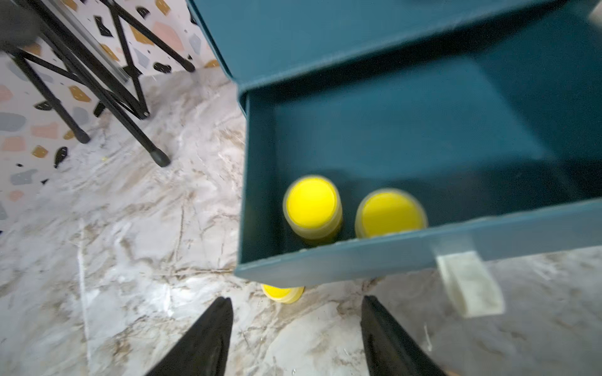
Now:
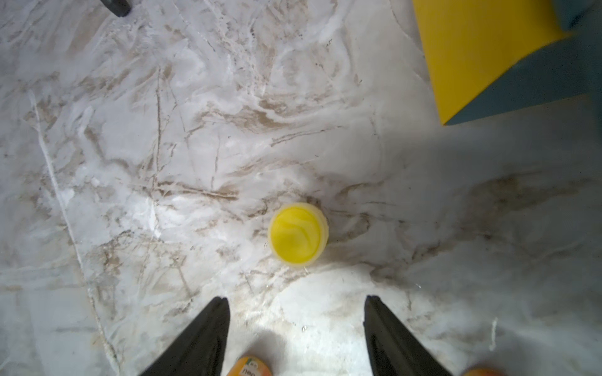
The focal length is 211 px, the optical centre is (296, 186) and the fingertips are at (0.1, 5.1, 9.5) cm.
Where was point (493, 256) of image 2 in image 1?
[409, 278]
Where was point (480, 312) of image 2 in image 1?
[414, 320]
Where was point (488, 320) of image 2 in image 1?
[420, 326]
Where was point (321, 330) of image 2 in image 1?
[307, 369]
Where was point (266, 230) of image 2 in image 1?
[260, 291]
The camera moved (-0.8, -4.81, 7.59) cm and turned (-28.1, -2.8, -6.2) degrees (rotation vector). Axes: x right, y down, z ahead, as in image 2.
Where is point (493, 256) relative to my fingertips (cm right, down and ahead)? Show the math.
In image 1: (409, 278)
Lens distortion: small
Without the rotation = (409, 278) rotated by (28.1, 2.8, 6.2) degrees = (407, 181)
Disparity in x = 407 - 493 = -86 px
Pixels from centre = 407 - 296 = 111 px
Depth = (focal length * move right - pixels from centre * move ahead) / disparity = (211 * (-0.8) - 111 * 7.59) / (-86) = (-168.8 - 842.49) / (-86) = -1011.29 / (-86) = 11.8 cm
Right of the camera ~ 11.1 cm
Down from the camera ~ 3.6 cm
Offset = (right, down, depth) - fingertips = (11.1, 3.6, 11.8) - (0.1, 5.1, 9.5) = (11.0, -1.5, 2.3) cm
Is that point where the fingertips would close? no
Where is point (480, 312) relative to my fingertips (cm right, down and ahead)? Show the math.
In image 1: (414, 320)
Lens distortion: small
Without the rotation = (414, 320) rotated by (28.1, 2.8, 6.2) degrees = (399, 214)
Disparity in y = 214 - 312 = -98 px
Pixels from centre = 214 - 186 = 28 px
Depth = (focal length * move down - pixels from centre * move ahead) / disparity = (211 * (-4.81) - 28 * 7.59) / (-98) = (-1014.91 - 212.52) / (-98) = -1227.43 / (-98) = 12.5 cm
Right of the camera ~ 10.9 cm
Down from the camera ~ 7.0 cm
Offset = (right, down, depth) - fingertips = (10.9, 7.0, 12.5) - (0.1, 5.1, 9.5) = (10.8, 1.9, 3.0) cm
Is that point where the fingertips would close? no
